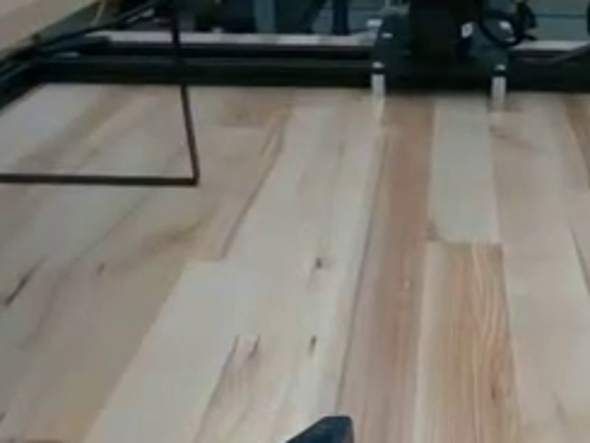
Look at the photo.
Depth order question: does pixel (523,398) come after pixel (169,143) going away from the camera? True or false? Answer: False
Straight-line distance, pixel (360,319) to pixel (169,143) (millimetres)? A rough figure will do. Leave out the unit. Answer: 286
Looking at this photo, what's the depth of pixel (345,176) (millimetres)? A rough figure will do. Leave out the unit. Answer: 553
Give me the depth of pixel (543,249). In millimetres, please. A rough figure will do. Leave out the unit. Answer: 441
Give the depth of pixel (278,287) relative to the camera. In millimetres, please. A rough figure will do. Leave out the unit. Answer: 427
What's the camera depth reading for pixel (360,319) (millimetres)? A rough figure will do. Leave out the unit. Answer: 391
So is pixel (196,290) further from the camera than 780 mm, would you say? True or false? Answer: False
